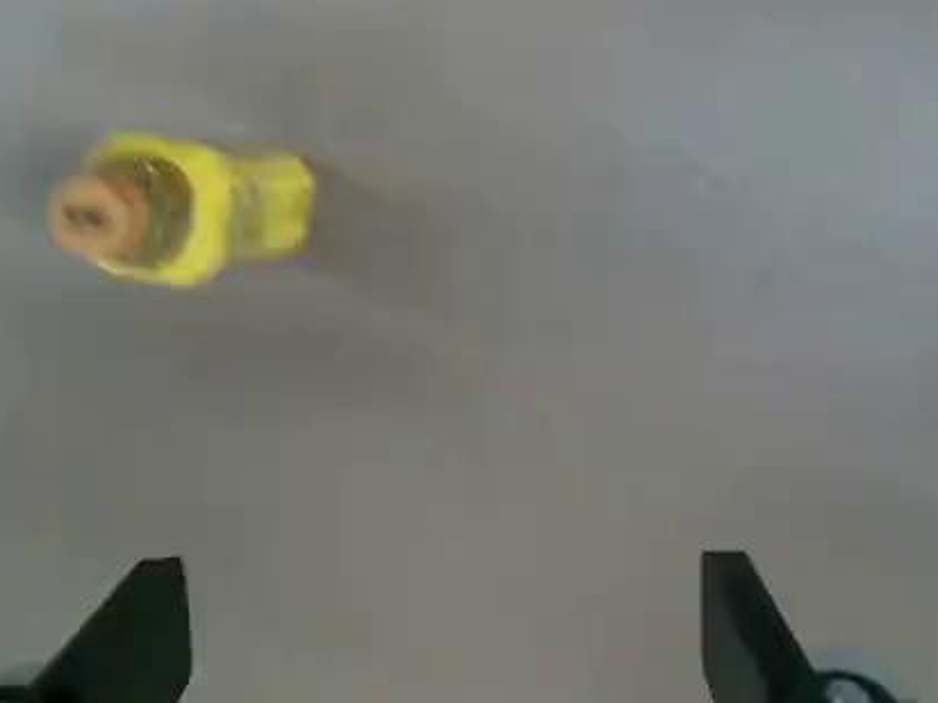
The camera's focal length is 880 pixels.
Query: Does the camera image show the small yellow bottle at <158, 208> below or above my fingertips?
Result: Above.
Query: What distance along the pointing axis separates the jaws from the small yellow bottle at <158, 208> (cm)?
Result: 18.6 cm.
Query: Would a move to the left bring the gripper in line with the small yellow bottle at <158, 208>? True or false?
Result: True.
